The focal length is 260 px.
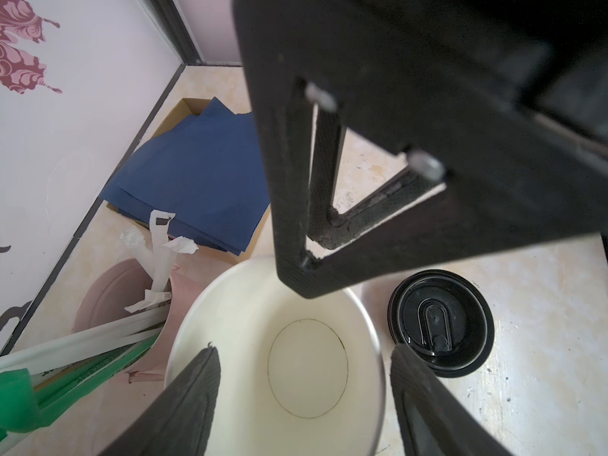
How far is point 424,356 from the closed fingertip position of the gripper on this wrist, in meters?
0.213

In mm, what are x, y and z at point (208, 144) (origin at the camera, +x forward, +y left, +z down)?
(375, 142, -117)

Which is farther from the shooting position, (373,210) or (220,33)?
(220,33)

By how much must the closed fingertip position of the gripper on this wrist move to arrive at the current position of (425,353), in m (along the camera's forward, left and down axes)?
(0.164, -0.122, 0.070)

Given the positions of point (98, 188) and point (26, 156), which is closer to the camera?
point (26, 156)

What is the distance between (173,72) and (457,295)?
0.718 meters

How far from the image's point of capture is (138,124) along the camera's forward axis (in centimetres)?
53.6

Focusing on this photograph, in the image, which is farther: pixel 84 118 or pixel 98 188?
pixel 98 188

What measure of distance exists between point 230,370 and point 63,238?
1.575 feet

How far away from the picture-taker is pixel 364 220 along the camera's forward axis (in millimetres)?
106

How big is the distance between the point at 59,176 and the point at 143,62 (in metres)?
0.281

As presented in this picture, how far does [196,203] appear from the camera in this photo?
1.037 ft

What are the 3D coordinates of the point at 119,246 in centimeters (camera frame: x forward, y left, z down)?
(38.8, 28.3, 2.6)

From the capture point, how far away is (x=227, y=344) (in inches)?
5.52

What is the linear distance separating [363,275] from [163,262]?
14.9cm

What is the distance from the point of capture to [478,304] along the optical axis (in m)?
0.248

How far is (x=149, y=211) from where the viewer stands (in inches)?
12.90

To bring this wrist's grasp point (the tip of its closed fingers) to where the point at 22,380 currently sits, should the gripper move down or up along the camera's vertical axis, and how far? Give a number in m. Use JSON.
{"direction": "down", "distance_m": 0.024}

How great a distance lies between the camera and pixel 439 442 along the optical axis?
67 mm

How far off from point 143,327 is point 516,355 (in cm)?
36.5

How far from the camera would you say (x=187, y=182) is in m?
0.335

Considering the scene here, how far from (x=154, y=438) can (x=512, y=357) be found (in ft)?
1.107

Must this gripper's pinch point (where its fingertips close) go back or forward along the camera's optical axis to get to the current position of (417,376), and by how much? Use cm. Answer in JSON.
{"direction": "back", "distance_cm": 1.8}

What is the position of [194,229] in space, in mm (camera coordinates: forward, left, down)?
(304, 131, 1)

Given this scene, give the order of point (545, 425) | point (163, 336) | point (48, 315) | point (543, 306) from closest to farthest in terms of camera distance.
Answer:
point (163, 336), point (545, 425), point (543, 306), point (48, 315)

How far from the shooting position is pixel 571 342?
270 millimetres

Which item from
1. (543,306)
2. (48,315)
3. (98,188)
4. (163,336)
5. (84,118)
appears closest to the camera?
(163,336)
